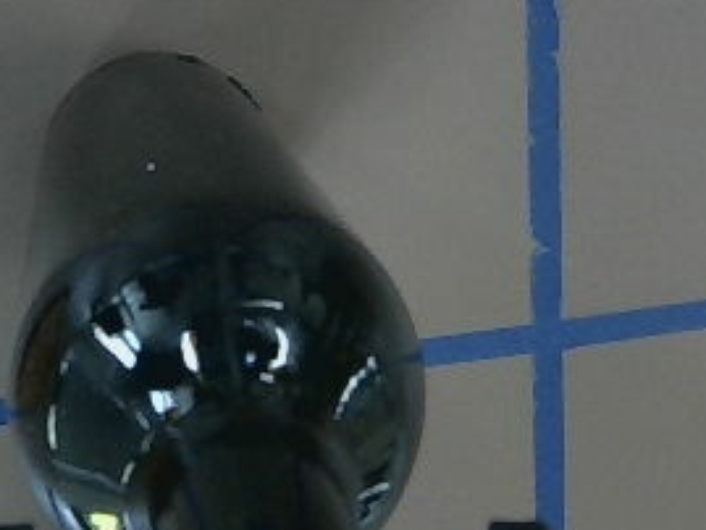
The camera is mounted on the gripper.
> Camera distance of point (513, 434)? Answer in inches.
16.1 in.
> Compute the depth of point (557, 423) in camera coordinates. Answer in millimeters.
410 mm.
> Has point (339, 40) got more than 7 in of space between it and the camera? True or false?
True.
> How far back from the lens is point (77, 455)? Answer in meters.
0.196 m.
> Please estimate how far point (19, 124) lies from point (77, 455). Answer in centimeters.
16.4 cm.
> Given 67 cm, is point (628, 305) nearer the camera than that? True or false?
True.
